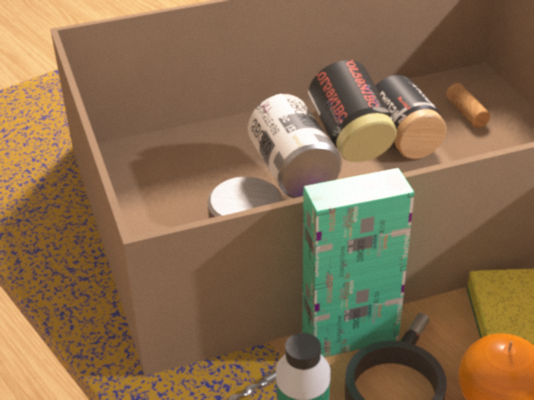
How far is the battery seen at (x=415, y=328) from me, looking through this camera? 0.893 meters.
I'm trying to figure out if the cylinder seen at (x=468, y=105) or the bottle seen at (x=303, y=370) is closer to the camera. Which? The bottle.
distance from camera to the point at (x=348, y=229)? 0.786 meters.
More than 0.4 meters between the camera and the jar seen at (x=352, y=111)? Yes.
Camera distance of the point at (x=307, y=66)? 1.205 meters.
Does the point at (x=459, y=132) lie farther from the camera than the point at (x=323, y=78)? Yes.
